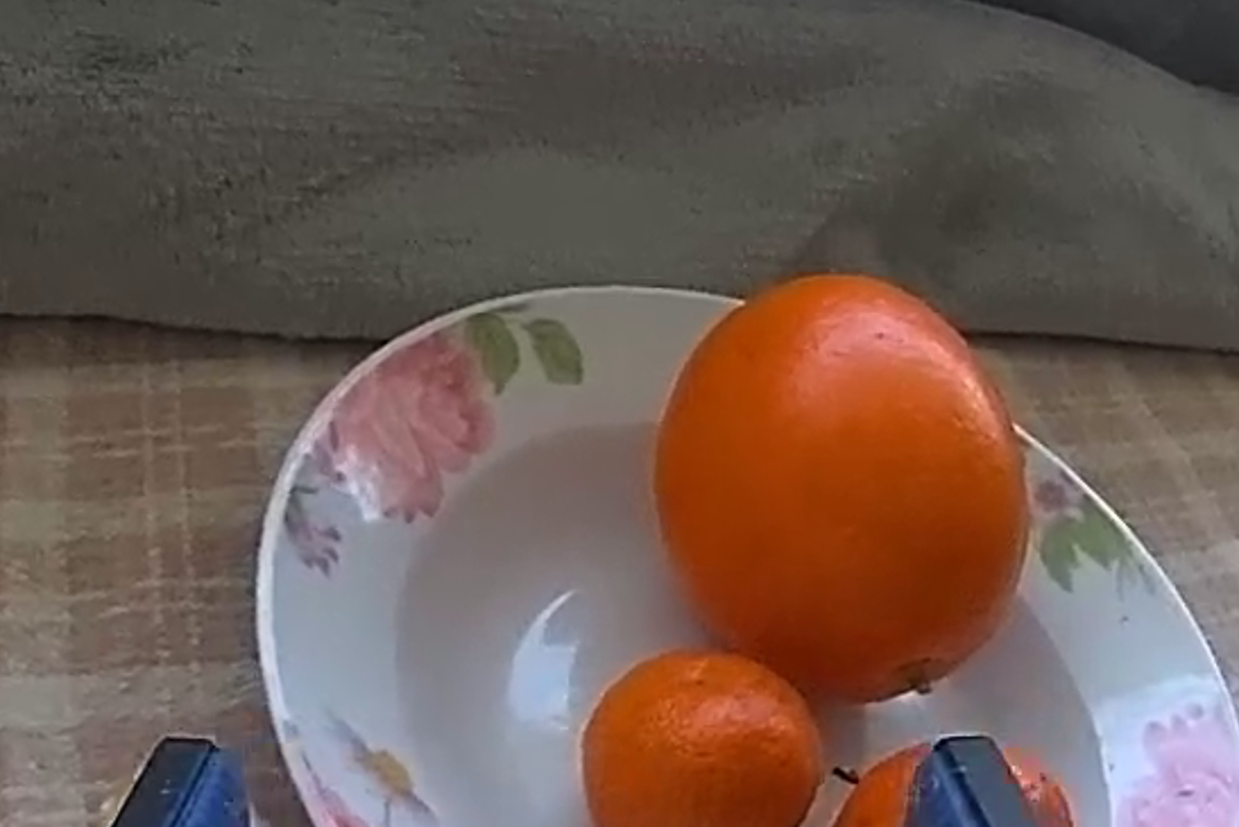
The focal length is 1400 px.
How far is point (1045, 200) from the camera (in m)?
0.357
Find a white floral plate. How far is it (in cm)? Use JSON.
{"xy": [460, 572], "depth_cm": 23.9}
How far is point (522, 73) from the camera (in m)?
0.294
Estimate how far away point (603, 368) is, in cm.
27.4
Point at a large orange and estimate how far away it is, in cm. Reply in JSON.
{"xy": [836, 458], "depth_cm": 22.1}
